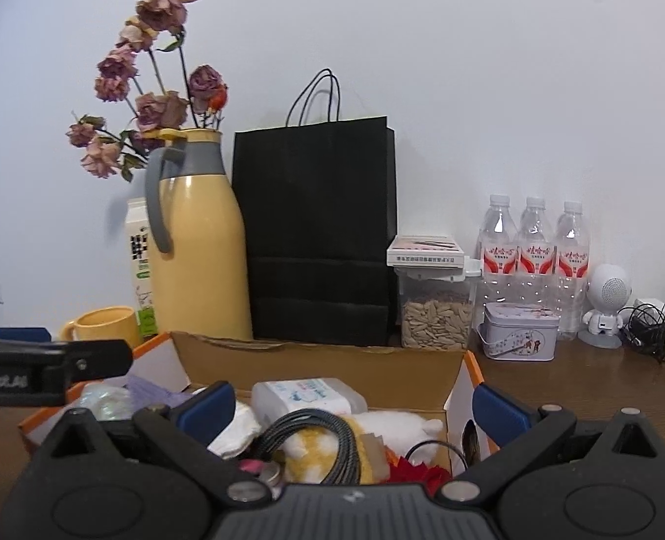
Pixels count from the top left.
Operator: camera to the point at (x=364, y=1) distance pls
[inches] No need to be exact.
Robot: 21in.
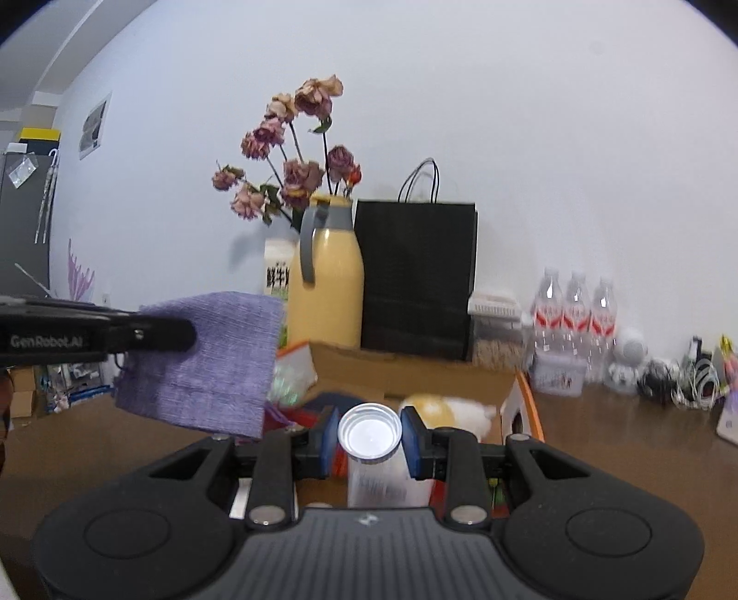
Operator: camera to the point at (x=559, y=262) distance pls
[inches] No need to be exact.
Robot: 25in.
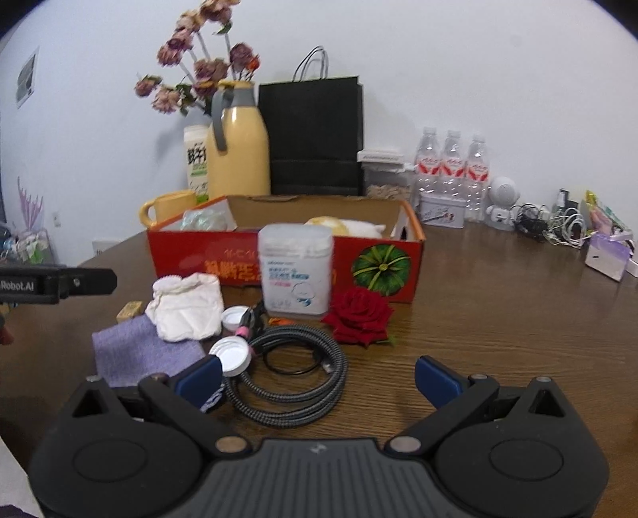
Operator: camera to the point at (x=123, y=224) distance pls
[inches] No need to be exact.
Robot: 40in.
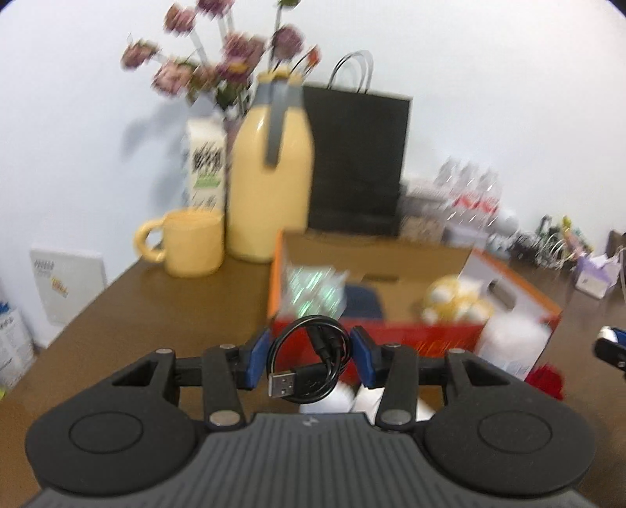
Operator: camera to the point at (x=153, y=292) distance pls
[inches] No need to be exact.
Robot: 14in.
